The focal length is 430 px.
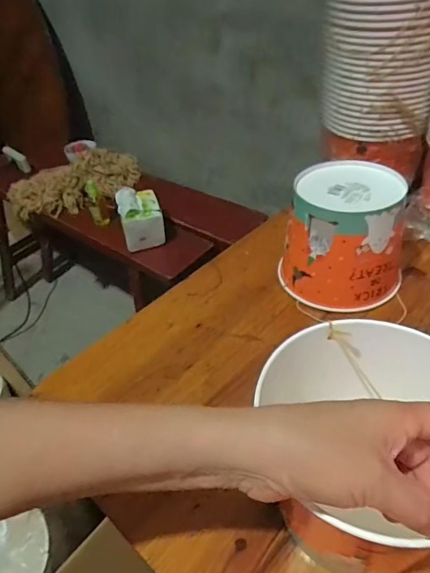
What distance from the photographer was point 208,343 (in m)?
0.519

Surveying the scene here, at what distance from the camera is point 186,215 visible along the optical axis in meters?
1.238

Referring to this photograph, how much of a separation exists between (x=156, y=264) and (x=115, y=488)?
81.0cm

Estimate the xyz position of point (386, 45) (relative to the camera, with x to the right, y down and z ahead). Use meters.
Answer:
(0.213, -0.300, 0.532)

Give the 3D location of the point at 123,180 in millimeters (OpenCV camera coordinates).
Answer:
(-266, -309, 1242)

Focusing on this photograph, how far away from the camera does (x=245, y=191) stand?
1322 millimetres

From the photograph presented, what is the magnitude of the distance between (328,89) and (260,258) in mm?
257

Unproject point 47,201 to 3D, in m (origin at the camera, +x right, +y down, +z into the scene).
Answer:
(-0.467, -0.236, 1.193)

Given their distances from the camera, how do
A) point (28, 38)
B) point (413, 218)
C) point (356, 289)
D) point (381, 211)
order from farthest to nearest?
point (28, 38)
point (413, 218)
point (356, 289)
point (381, 211)

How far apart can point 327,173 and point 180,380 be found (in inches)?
12.31

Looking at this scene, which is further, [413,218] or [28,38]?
[28,38]

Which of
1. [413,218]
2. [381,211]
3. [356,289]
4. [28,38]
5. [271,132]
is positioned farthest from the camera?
[28,38]

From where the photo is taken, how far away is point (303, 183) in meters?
0.532

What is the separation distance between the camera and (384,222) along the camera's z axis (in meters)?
0.476

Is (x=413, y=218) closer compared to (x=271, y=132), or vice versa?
(x=413, y=218)

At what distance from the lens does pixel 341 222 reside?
0.475 meters

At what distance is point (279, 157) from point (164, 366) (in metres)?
0.853

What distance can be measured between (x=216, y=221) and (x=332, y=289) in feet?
2.448

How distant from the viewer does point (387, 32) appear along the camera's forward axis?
524mm

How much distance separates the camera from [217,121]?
128.8cm

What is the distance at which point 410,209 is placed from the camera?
2.009 ft

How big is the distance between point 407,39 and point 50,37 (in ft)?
4.454

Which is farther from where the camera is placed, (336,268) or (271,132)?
(271,132)
